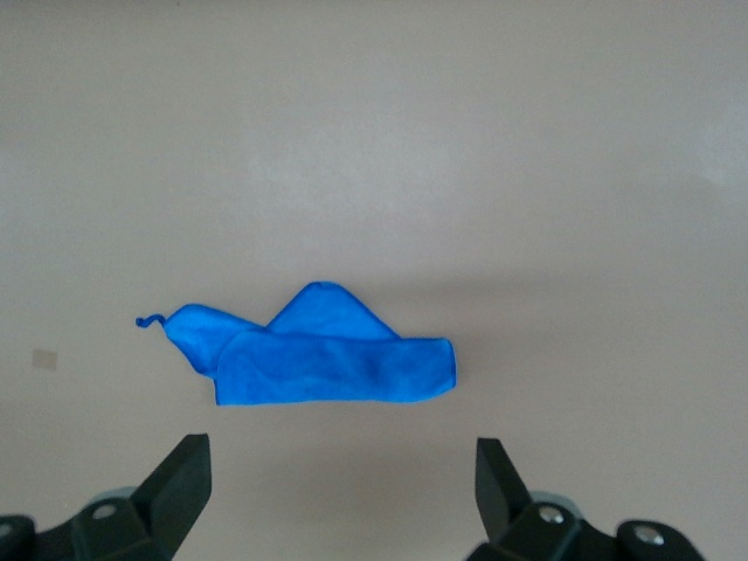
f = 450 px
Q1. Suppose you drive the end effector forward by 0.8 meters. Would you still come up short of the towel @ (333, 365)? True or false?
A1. False

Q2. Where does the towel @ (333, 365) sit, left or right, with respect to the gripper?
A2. left

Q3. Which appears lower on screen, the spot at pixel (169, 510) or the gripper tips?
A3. The spot at pixel (169, 510)

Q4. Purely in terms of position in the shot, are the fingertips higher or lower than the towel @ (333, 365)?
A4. Lower

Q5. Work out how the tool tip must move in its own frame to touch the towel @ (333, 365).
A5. Left by 0.038 meters; down by 0.083 meters; forward by 0.372 meters

